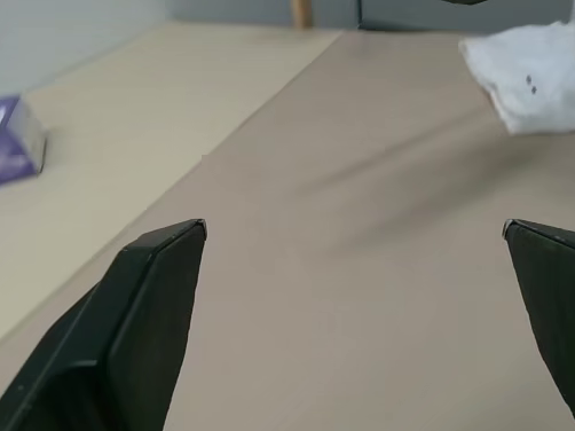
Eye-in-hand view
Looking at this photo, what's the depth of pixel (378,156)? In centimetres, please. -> 44.2 cm
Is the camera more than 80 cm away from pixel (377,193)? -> No
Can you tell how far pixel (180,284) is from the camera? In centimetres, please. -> 8.5 cm
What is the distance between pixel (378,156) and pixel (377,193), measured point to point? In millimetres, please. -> 68 mm
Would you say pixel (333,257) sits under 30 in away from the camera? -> Yes
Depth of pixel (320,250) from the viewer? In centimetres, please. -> 33.0 cm
